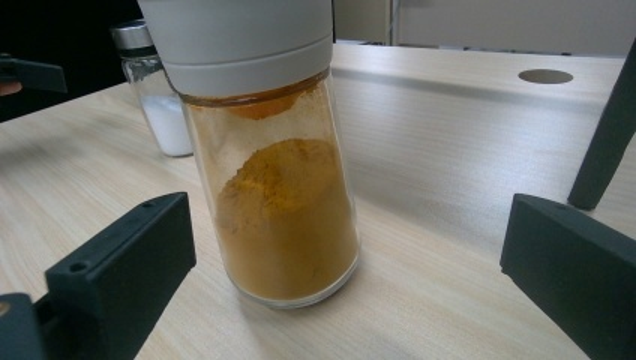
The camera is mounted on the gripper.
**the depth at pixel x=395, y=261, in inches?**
Roughly 7.4 inches

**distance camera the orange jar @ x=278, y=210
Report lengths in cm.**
Roughly 13.6 centimeters

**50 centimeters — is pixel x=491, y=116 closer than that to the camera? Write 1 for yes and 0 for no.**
1

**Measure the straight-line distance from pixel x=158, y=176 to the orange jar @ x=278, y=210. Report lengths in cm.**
Roughly 20.9 centimeters

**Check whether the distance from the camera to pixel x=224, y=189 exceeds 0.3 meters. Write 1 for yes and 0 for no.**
0

